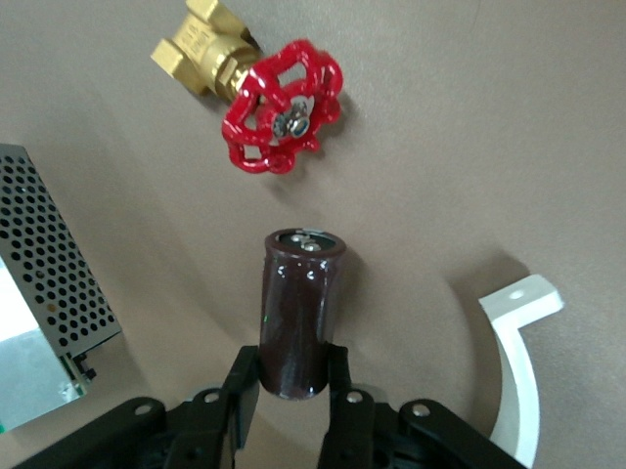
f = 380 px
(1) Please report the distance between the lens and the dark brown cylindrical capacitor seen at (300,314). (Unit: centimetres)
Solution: I'd say 14.2 cm.
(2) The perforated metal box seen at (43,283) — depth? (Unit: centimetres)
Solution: It's 16.9 cm away.
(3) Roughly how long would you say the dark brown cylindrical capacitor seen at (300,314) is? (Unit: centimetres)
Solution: About 6.7 cm.
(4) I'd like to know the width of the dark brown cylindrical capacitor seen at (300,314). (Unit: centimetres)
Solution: Just about 2.8 cm.
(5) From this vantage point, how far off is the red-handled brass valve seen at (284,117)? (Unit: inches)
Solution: Roughly 5.1 in.
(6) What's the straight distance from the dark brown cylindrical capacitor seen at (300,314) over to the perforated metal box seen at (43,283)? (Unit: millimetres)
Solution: About 120 mm apart.
